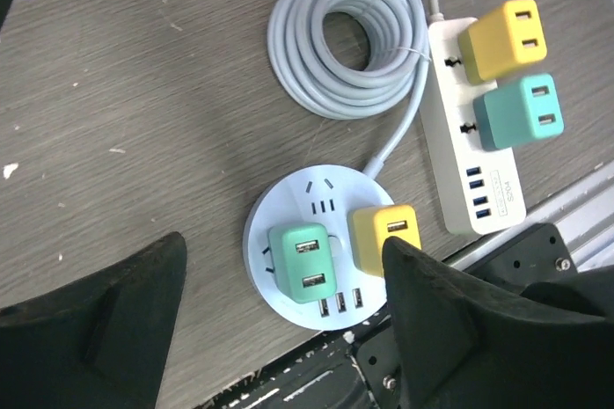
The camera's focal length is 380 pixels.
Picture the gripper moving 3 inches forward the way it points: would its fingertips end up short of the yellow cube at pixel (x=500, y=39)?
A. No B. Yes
B.
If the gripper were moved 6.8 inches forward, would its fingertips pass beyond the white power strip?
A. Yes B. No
A.
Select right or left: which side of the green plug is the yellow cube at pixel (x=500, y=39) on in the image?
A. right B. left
A.
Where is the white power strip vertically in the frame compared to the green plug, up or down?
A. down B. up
B.
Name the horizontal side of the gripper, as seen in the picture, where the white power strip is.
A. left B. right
B.
